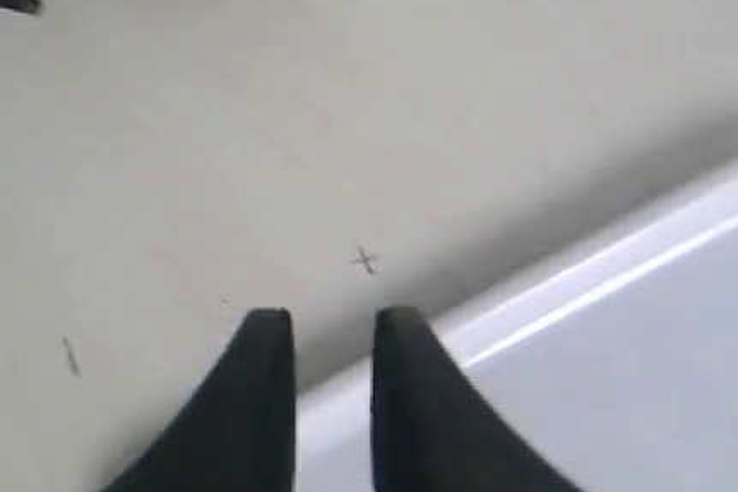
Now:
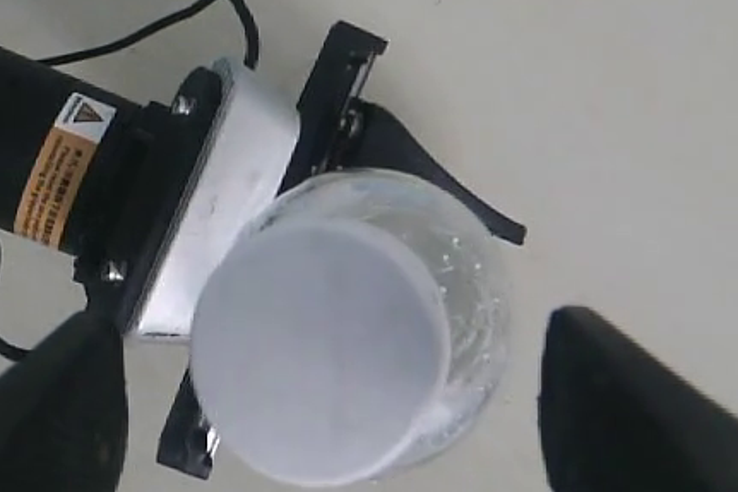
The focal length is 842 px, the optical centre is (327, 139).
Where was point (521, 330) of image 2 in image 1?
out of view
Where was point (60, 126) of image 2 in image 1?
out of view
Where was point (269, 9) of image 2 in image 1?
out of view
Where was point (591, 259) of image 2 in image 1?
out of view
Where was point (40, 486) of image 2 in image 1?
on the gripper
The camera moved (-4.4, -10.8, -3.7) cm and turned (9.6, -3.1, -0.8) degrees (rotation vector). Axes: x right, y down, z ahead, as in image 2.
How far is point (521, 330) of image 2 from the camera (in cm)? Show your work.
Same point in image 1: out of view, so can't triangulate
Depth by eye: about 34.1 cm
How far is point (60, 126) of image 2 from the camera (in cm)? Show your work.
Same point in image 1: out of view, so can't triangulate
Depth by eye: about 26.2 cm
